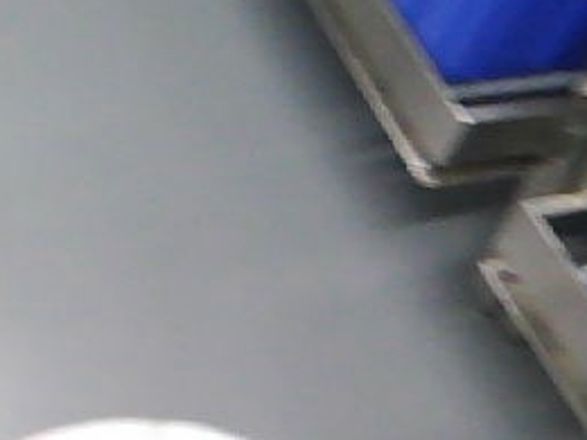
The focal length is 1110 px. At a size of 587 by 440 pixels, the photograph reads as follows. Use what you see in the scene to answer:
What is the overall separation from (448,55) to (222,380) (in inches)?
21.20

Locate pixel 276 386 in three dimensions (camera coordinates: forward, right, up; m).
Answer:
(1.366, -0.020, -0.204)

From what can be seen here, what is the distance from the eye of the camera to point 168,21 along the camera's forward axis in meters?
1.748

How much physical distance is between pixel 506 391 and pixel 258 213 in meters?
0.394

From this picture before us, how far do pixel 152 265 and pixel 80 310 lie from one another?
0.119m

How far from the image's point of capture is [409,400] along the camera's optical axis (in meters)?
1.398

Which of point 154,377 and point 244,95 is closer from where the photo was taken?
point 154,377

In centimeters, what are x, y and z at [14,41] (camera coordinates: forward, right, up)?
(163.6, -41.3, 26.7)

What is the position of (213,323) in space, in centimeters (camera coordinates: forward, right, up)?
(140.3, -10.0, -13.1)

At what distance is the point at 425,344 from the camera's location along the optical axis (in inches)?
57.40

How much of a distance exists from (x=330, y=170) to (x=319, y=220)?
0.316ft

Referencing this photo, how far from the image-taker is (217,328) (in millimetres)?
1399

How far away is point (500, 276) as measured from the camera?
145.0cm

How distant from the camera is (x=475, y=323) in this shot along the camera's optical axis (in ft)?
4.912

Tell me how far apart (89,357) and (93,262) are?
141mm

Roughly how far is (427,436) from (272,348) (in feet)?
0.699

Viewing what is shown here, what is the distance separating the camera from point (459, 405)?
1410 millimetres

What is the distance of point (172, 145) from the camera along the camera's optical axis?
5.186ft

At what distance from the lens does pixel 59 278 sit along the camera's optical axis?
4.543 feet
